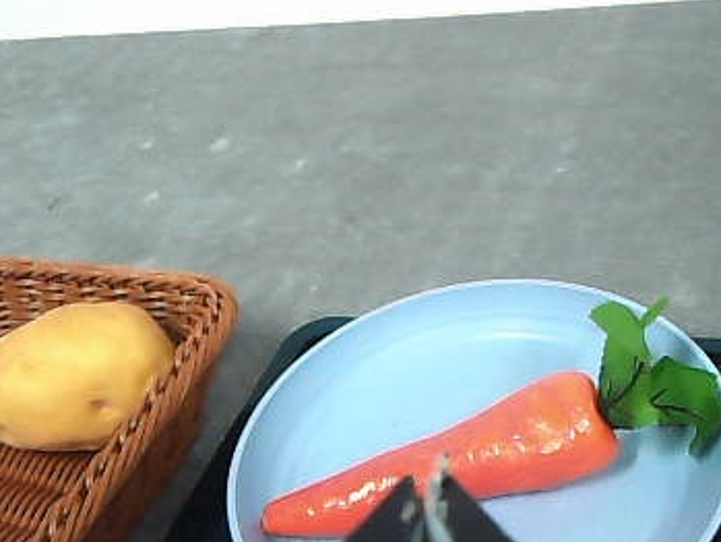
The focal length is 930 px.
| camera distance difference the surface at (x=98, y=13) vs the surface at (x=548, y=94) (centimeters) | 29 |
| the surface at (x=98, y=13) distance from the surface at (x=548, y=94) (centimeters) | 48 |
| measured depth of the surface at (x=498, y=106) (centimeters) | 62 |
